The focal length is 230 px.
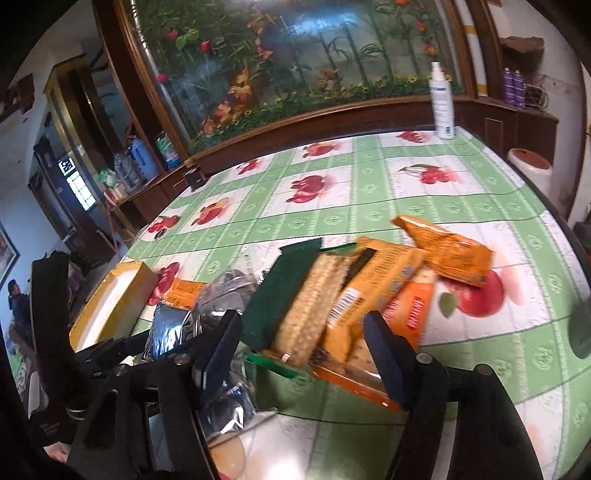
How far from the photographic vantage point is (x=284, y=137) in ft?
3.681

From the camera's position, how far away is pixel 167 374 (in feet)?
0.203

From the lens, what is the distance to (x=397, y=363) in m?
0.071

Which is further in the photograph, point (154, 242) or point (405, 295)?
point (154, 242)

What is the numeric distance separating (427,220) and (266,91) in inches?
47.62

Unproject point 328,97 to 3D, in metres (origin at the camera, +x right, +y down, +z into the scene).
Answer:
(0.139, -0.825, 0.983)

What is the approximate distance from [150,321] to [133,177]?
168.0 cm

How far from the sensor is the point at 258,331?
146 mm

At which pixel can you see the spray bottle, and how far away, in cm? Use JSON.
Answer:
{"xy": [441, 105], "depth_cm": 32.0}

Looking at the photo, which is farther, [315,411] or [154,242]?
[154,242]

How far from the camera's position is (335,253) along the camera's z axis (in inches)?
6.70

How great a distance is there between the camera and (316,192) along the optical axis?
34.6 cm

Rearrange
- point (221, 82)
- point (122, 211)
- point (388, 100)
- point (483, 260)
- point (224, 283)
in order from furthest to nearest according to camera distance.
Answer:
point (122, 211) → point (221, 82) → point (388, 100) → point (224, 283) → point (483, 260)

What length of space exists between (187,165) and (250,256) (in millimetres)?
472

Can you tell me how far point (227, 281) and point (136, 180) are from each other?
1.792m

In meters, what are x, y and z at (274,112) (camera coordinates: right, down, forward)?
(-0.154, -0.797, 1.093)

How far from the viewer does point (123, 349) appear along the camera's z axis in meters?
0.147

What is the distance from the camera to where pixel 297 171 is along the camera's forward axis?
43.4 cm
